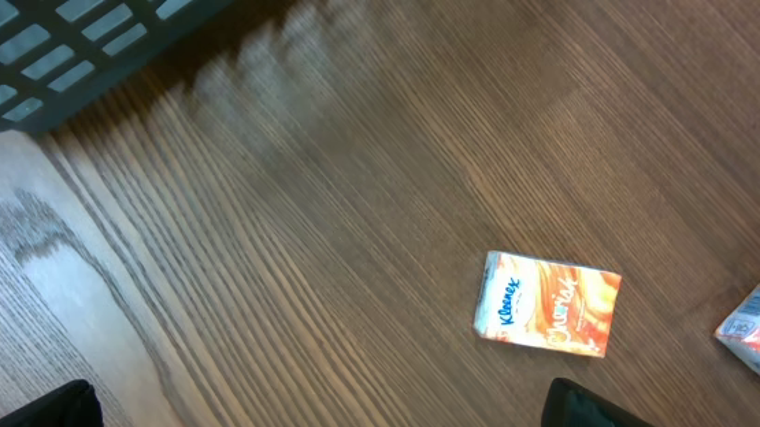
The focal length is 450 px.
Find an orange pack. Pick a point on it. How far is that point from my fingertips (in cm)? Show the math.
Where the fingertips would meet: pixel (318, 404), depth ≈ 9.5 cm
Orange pack: pixel (547, 301), depth ≈ 25.7 cm
Ahead = object depth − fingertip depth = 25.7 − 9.5 = 16.2 cm
Right of the fingertips ≈ 13.1 cm
Down from the fingertips ≈ -0.2 cm
Distance = √(ahead² + right² + down²) = √(16.2² + 13.1² + (-0.2)²) = 20.8 cm
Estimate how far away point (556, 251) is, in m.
0.287
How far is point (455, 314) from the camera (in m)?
0.288
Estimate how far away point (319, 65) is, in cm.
29.4
